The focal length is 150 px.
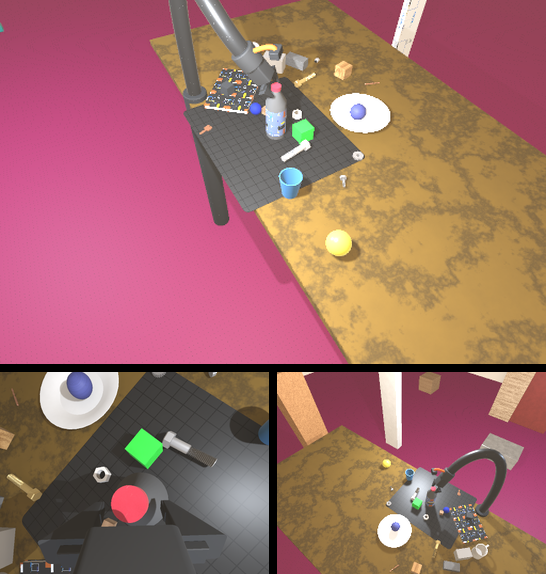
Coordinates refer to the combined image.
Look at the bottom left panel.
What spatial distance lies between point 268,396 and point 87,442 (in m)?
0.392

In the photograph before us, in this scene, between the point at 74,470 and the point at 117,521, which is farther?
the point at 74,470

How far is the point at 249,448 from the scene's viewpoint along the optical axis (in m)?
0.281

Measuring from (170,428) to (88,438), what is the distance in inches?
7.68

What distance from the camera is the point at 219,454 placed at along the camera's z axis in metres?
0.290

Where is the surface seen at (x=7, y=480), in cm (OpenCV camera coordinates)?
(-33.9, 2.0, 38.7)

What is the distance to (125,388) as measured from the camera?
35.1cm

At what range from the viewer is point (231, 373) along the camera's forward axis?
0.306 meters

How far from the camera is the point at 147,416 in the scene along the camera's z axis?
1.083 feet

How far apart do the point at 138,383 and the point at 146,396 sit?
0.041m

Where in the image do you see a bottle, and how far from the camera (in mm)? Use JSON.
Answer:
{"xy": [136, 500], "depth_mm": 117}

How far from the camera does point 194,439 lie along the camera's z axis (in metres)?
0.303

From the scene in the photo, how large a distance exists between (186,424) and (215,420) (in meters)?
0.058

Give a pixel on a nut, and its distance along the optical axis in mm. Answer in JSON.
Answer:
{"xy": [98, 472], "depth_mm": 327}

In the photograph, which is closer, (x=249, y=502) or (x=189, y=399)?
(x=249, y=502)

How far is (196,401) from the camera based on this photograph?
312 mm

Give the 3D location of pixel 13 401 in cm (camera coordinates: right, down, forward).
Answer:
(-34.9, -20.7, 41.8)

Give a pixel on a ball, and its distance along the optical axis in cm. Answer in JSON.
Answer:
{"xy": [79, 385], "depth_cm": 31.4}

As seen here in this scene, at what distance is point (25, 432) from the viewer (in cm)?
39.5

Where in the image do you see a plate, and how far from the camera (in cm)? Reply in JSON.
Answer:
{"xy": [73, 408], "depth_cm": 36.7}

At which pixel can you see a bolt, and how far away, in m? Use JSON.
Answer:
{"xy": [187, 448], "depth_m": 0.280}

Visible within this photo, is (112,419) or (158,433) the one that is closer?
(158,433)

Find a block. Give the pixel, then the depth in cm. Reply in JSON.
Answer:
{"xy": [144, 448], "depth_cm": 27.0}
